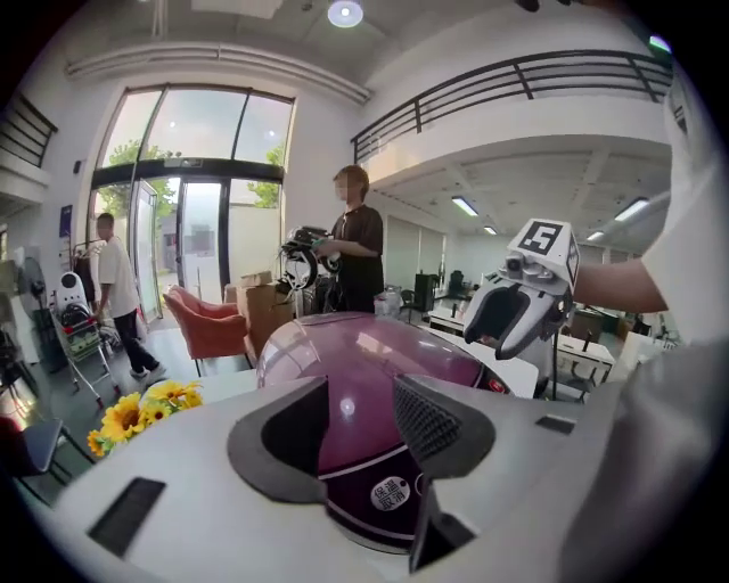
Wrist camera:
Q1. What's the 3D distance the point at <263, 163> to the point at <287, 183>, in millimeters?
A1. About 585 millimeters

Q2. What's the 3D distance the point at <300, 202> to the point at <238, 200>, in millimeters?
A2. About 1032 millimeters

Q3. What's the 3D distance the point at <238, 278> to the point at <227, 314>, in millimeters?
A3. About 1163 millimeters

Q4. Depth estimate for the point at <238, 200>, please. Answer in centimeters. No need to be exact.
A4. About 226 centimeters

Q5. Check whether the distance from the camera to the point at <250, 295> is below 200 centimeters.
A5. Yes

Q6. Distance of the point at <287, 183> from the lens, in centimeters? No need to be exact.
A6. About 248 centimeters

